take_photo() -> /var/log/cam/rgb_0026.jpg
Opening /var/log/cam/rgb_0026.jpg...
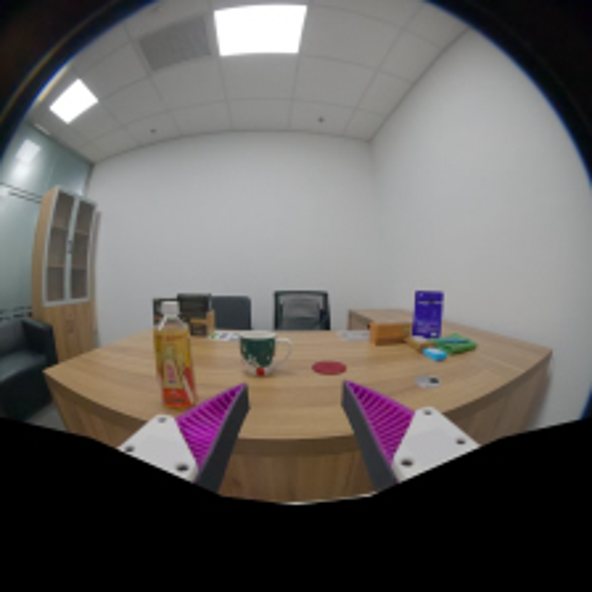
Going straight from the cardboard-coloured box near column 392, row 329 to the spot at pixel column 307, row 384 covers 44.6cm.
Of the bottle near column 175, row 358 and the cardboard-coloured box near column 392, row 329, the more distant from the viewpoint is the cardboard-coloured box.
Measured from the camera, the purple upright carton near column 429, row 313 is 77.7cm away.
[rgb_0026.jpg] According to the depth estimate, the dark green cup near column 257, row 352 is 49.8cm from the camera.
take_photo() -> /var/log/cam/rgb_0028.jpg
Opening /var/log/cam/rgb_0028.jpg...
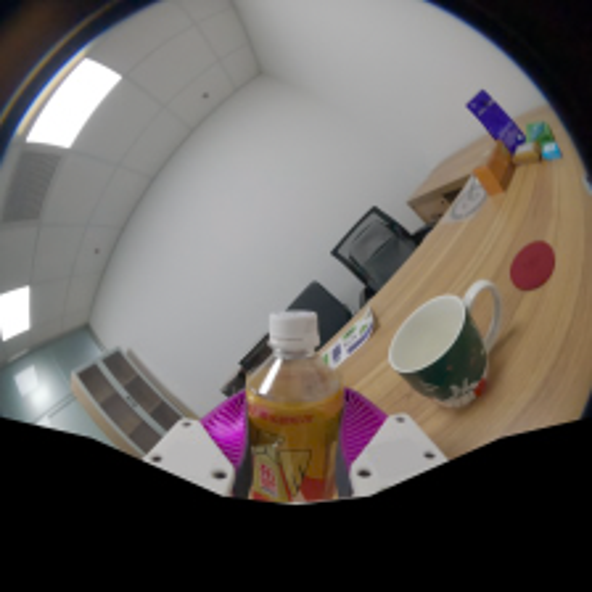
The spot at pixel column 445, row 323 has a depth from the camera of 18.7cm.
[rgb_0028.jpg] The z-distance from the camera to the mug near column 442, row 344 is 19.1cm.
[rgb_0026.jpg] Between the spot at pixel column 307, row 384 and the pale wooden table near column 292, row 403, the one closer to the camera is the pale wooden table near column 292, row 403.
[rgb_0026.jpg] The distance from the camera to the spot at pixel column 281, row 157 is 195.0cm.
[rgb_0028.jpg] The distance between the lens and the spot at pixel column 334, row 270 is 166.4cm.
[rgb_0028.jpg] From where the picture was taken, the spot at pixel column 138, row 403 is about 160.3cm away.
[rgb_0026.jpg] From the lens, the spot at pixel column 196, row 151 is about 182.9cm away.
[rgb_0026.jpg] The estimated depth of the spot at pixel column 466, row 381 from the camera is 39.1cm.
